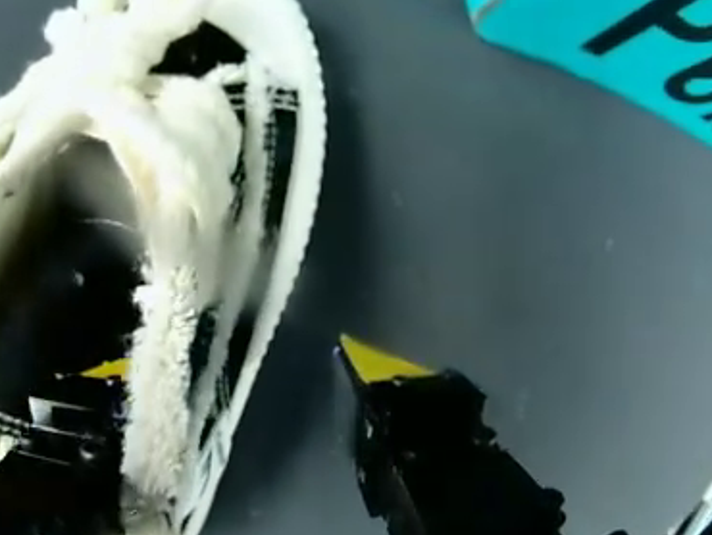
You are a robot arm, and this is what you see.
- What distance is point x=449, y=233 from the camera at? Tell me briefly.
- Point x=449, y=233 is at a depth of 167 mm.
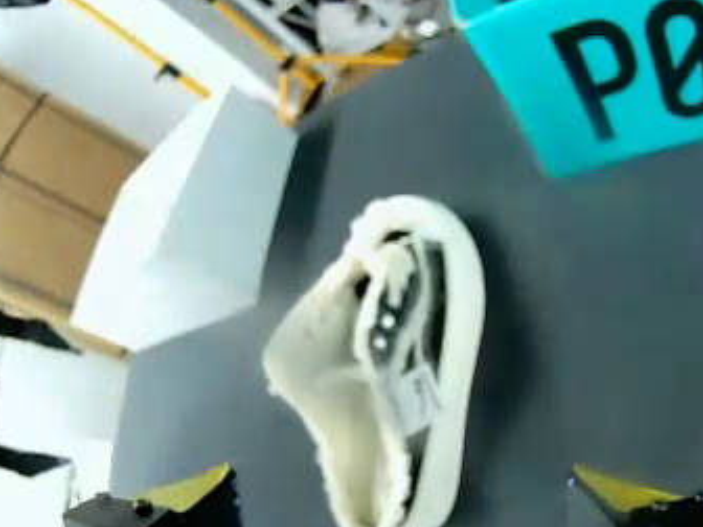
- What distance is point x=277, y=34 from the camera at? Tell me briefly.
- Point x=277, y=34 is at a depth of 2290 mm.
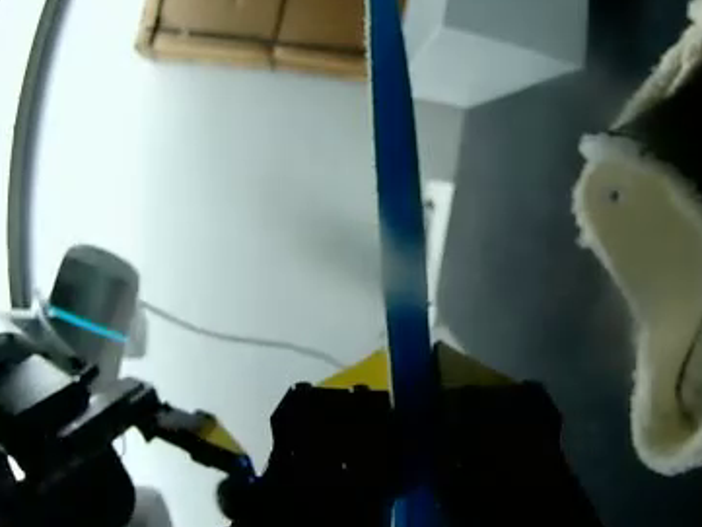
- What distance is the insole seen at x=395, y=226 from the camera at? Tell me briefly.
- The insole seen at x=395, y=226 is at a depth of 81 mm.
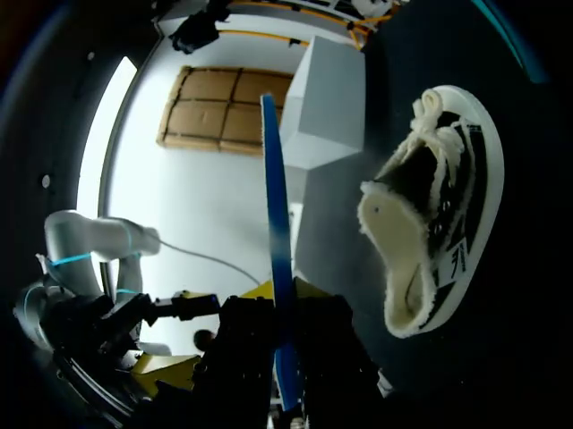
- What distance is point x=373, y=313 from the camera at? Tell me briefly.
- Point x=373, y=313 is at a depth of 241 mm.
